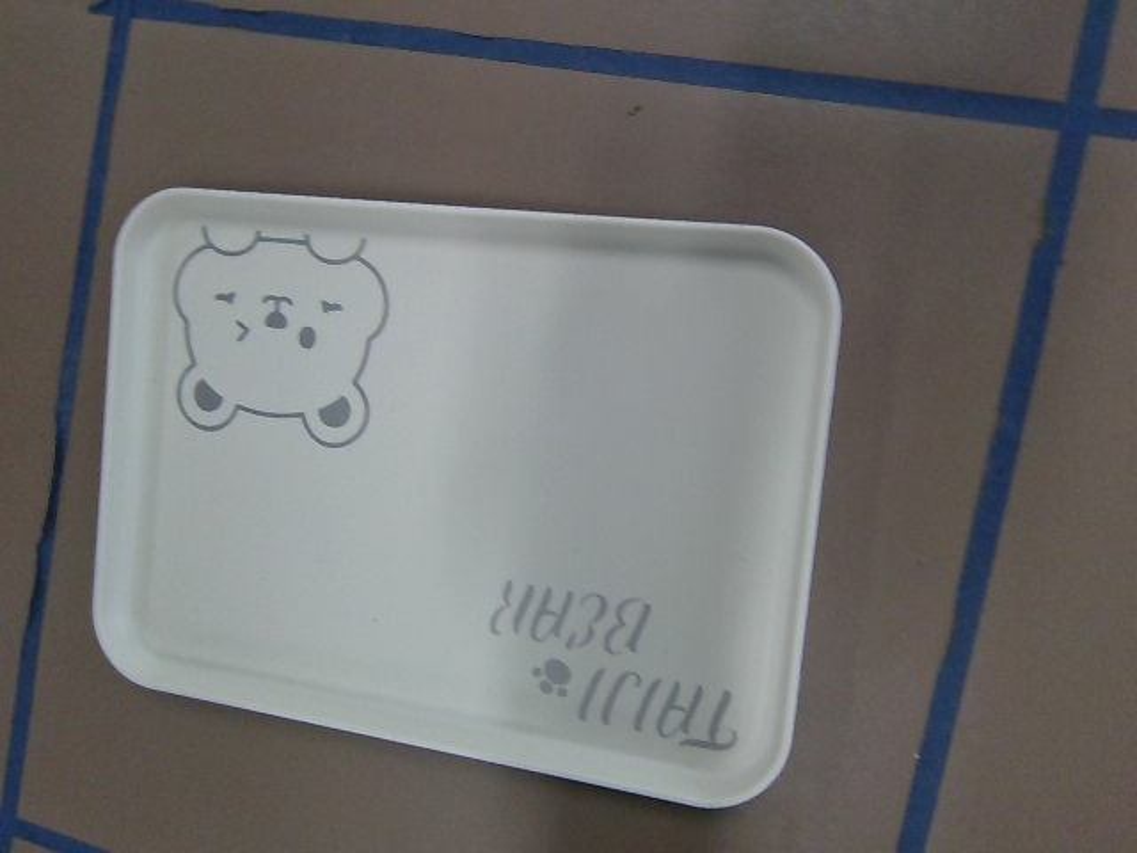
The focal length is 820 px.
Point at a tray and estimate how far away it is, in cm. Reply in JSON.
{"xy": [464, 475], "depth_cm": 34.4}
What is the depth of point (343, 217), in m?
0.349
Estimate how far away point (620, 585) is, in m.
0.332
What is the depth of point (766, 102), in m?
0.315
